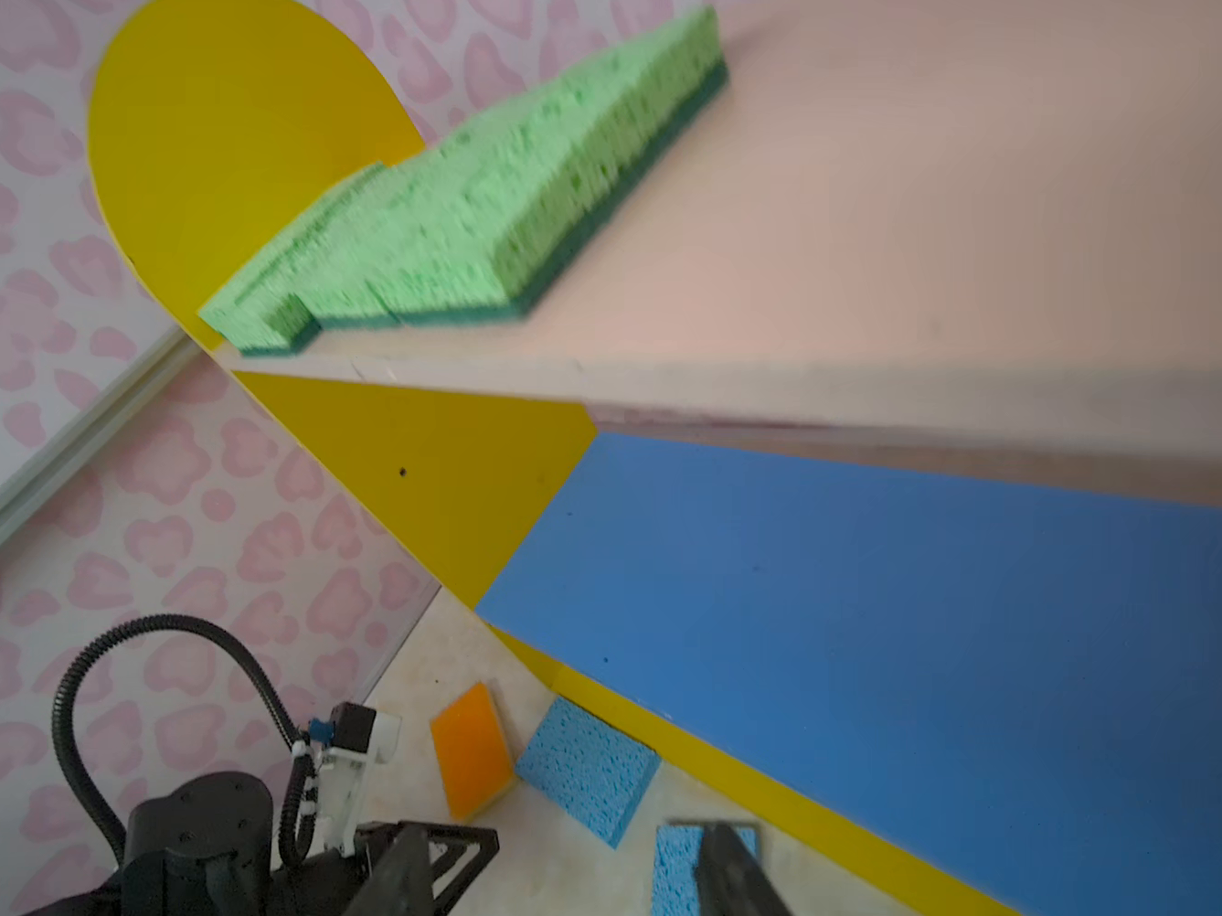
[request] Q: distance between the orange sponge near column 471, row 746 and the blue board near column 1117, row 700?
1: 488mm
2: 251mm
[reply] 1: 488mm
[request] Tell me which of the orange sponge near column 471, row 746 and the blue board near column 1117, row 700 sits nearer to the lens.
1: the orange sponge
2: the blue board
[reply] 2: the blue board
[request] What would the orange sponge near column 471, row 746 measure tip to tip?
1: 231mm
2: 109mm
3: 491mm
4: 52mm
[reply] 2: 109mm
